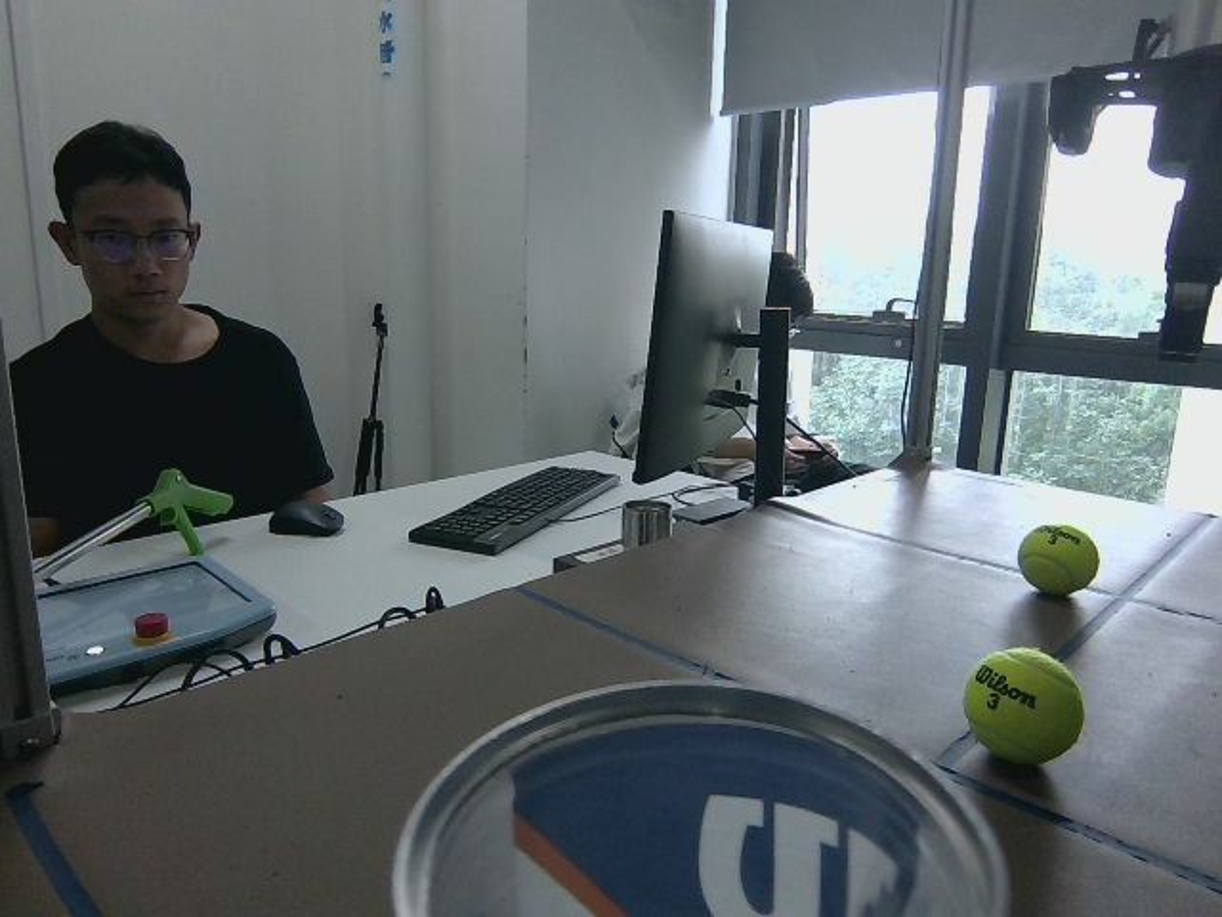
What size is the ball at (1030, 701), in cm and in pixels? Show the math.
True size ~ 6.5 cm
Endpoints: (973, 731), (1073, 680)
Size in pixels = sqrt((1073 - 973)**2 + (731 - 680)**2) = 112 px
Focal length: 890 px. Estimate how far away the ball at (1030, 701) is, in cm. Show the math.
Distance from the camera = focal length * true size / size in pixels = 890 * 6.5 / 112 = 51.7 cm
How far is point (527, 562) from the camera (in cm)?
116.2
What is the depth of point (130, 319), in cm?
129.9
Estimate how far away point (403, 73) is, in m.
2.47
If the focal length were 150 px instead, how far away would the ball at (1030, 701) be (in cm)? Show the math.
Distance from the camera = focal length * true size / size in pixels = 150 * 6.5 / 112 = 8.7 cm
